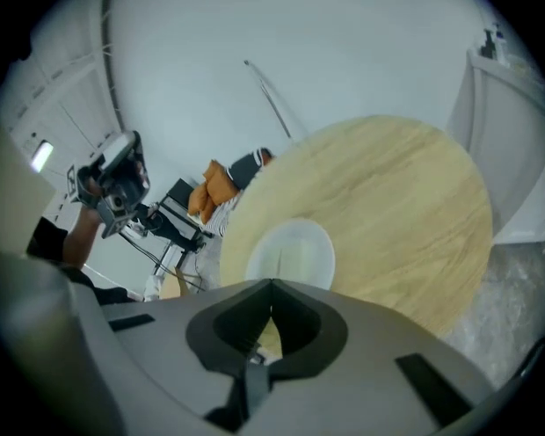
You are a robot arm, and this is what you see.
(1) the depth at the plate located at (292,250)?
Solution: about 0.20 metres
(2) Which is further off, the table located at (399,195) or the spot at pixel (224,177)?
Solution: the spot at pixel (224,177)
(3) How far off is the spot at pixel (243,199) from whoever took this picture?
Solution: about 0.43 metres
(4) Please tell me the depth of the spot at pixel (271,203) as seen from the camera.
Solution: about 0.31 metres
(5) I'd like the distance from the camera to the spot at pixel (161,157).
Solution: about 1.69 metres
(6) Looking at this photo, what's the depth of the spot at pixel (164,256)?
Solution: about 1.84 metres
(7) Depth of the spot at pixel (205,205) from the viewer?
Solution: about 1.53 metres
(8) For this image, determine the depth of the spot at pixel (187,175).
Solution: about 1.84 metres
